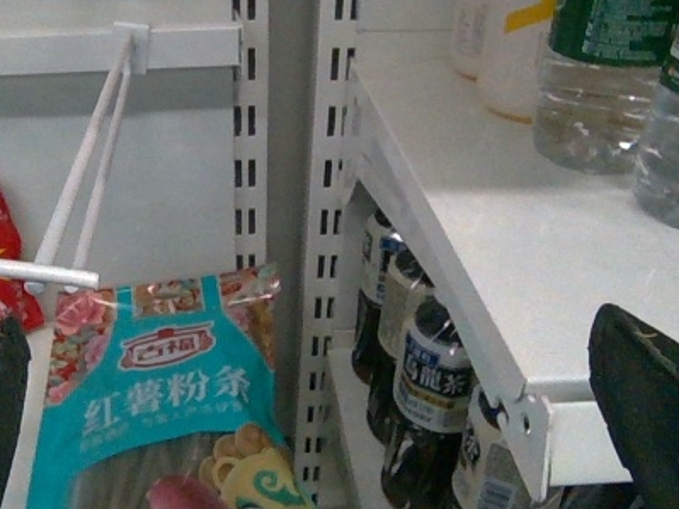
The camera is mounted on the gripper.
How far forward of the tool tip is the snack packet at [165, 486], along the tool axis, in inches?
7.7

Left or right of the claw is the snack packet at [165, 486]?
left

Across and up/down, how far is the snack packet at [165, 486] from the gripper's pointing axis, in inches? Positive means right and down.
-2.3, 11.7

